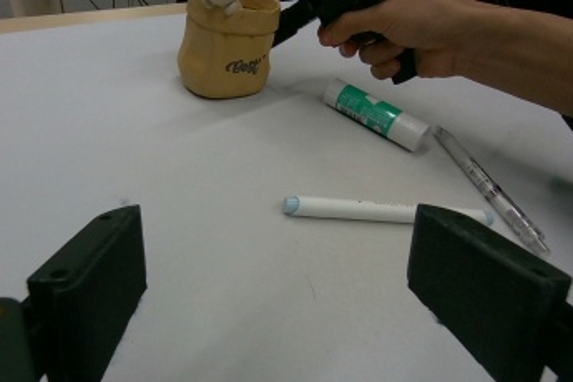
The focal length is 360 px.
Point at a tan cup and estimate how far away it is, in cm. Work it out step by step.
Location: (226, 45)
Edge pixels: (180, 48), (269, 48)
Size in the image = 269 - 180 = 89 px
Actual size ≈ 7.7 cm
Distance = focal length * actual size / size in the image = 360 * 7.7 / 89 = 31.1 cm
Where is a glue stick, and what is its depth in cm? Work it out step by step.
Location: (387, 120)
Edge pixels: (328, 89), (421, 139)
Size in the image = sqrt((421 - 328)^2 + (139 - 89)^2) = 106 px
Actual size ≈ 9.4 cm
Distance = focal length * actual size / size in the image = 360 * 9.4 / 106 = 31.9 cm
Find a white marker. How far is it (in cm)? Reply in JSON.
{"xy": [306, 206], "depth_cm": 22.2}
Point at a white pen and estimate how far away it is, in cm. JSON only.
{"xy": [532, 236], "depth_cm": 24.1}
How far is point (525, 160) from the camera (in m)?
0.335
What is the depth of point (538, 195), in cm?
29.5
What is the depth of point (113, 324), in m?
0.073
